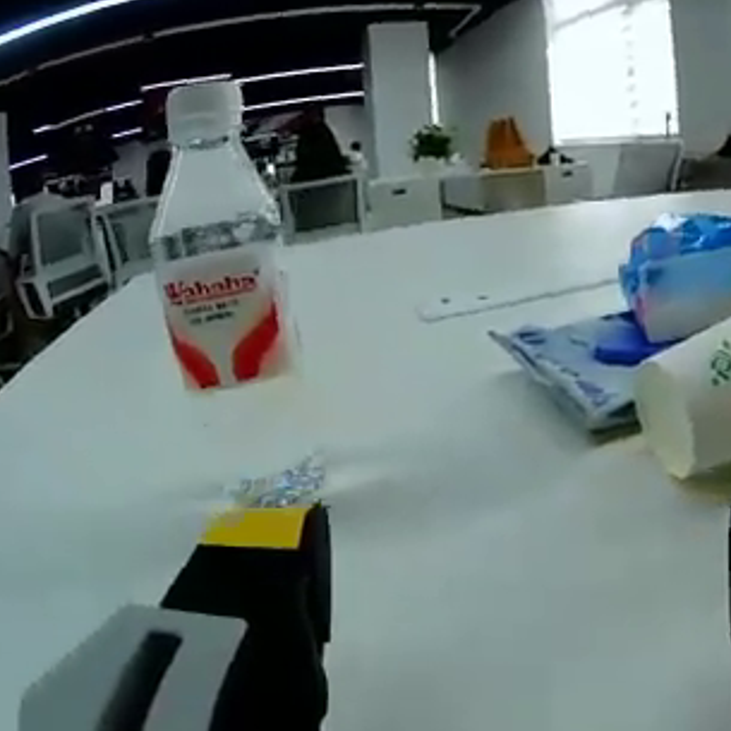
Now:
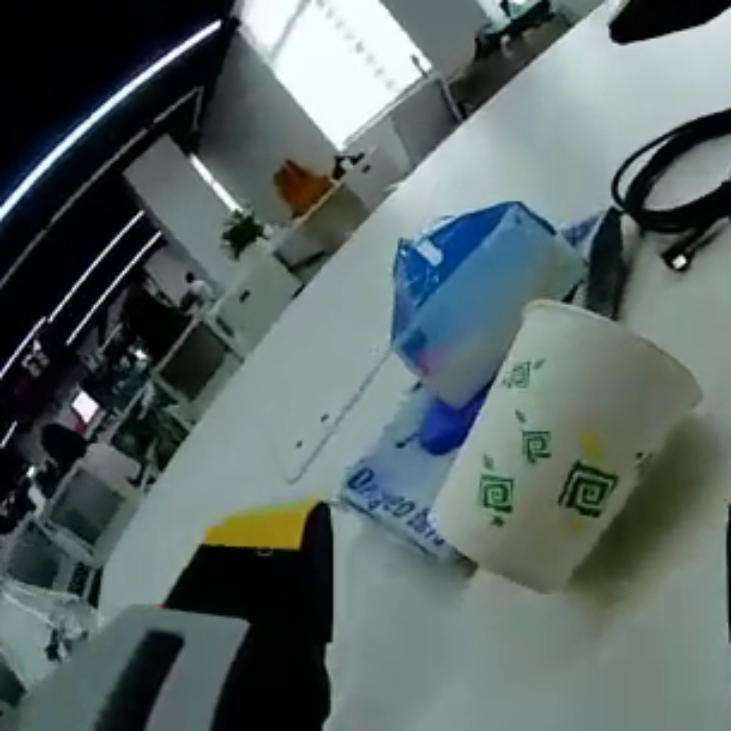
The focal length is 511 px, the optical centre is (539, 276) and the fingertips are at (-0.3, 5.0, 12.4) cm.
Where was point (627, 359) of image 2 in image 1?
out of view
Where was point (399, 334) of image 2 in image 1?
[643, 261]
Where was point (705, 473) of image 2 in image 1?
out of view
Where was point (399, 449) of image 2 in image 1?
[571, 343]
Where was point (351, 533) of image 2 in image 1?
[501, 369]
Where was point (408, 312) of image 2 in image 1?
[667, 251]
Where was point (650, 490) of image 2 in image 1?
out of view
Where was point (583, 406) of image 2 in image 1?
out of view
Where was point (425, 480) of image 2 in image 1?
[589, 369]
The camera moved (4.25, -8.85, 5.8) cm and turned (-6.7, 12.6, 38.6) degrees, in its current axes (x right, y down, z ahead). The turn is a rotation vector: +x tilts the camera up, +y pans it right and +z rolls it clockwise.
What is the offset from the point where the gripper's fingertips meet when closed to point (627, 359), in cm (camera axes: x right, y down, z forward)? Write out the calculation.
In image 1: out of view, so can't triangulate
Estimated depth ~ 14.9 cm
Right of the camera = (x - centre x) * depth / focal length = (627 - 539) * 14.9 / 511 = 2.6 cm
Down from the camera = (y - centre y) * depth / focal length = (359 - 276) * 14.9 / 511 = 2.4 cm
From the fingertips = (right, down, depth) - fingertips = (2.6, 2.4, 14.9) - (-0.3, 5.0, 12.4) = (2.9, -2.6, 2.5) cm
Between the fingers? no
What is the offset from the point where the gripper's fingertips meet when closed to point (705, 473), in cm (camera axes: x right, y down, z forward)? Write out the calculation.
In image 1: out of view, so can't triangulate
Estimated depth ~ 16.5 cm
Right of the camera ~ 5.9 cm
Down from the camera ~ 7.0 cm
From the fingertips = (right, down, depth) - fingertips = (5.9, 7.0, 16.5) - (-0.3, 5.0, 12.4) = (6.2, 2.0, 4.1) cm
Between the fingers? no
